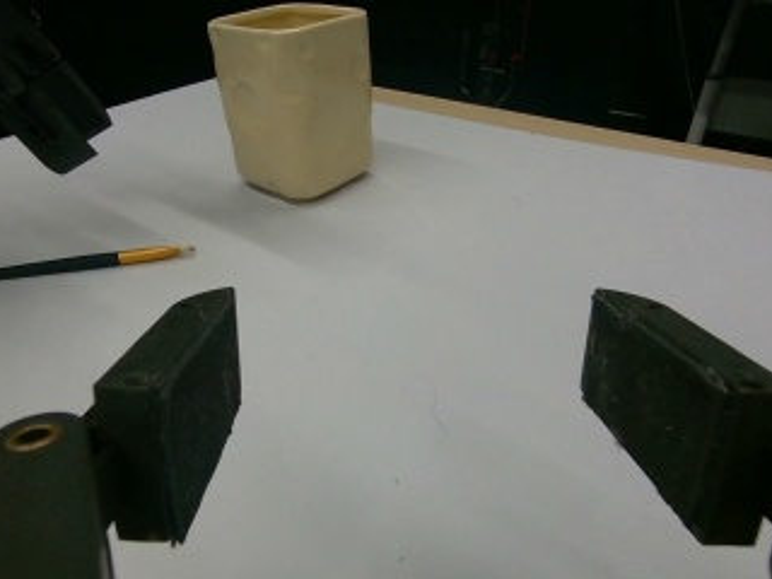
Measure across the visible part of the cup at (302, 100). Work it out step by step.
Real span ~ 9.6 cm
Endpoints: (225, 115), (370, 88)
Span in pixels = sqrt((370 - 225)**2 + (115 - 88)**2) = 147 px
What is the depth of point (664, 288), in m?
0.26
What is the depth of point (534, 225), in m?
0.32
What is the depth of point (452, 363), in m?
0.23
